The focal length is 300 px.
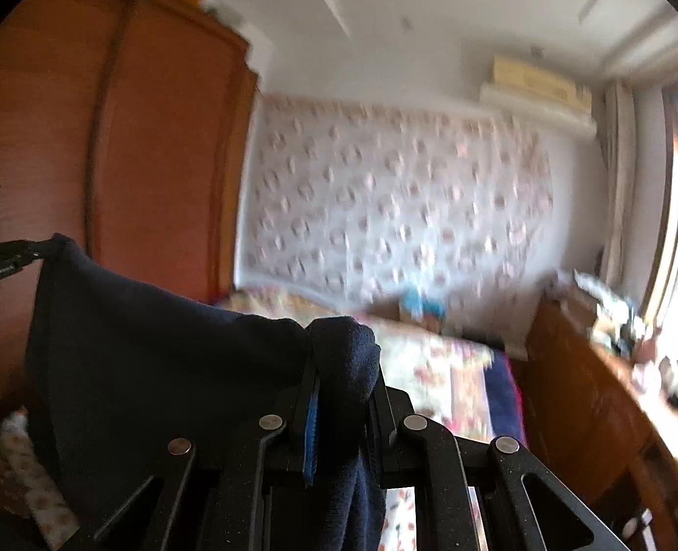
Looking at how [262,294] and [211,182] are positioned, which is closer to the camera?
[211,182]

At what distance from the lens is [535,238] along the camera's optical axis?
1.607 metres

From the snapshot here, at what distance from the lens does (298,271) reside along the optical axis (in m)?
2.165

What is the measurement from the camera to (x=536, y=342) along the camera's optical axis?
1528 millimetres

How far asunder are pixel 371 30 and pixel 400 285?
6.089ft

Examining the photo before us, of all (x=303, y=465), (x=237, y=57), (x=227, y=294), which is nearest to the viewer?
(x=303, y=465)

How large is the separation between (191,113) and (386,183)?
1248 millimetres

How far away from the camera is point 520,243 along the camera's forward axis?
5.400 ft

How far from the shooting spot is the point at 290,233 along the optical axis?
2.116m

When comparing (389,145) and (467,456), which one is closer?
(467,456)

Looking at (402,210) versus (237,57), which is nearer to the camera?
(237,57)

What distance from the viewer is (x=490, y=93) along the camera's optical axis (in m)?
1.355

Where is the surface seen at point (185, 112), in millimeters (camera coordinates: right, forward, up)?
(-595, 946, 637)

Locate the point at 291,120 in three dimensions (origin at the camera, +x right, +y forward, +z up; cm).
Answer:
(-33.1, 190.4, 108.2)

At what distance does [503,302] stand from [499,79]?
141.9 cm

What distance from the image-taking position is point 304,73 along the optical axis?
180.9 centimetres

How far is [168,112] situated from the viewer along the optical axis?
867 mm

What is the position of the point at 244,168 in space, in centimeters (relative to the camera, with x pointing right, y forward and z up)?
(-70.0, 207.7, 79.8)

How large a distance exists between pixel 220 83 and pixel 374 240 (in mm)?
1326

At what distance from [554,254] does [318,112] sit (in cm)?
180.6

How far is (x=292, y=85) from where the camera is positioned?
184.6 centimetres

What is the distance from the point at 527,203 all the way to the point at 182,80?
6.266 ft

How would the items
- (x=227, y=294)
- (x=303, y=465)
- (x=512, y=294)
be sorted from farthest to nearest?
(x=512, y=294), (x=227, y=294), (x=303, y=465)
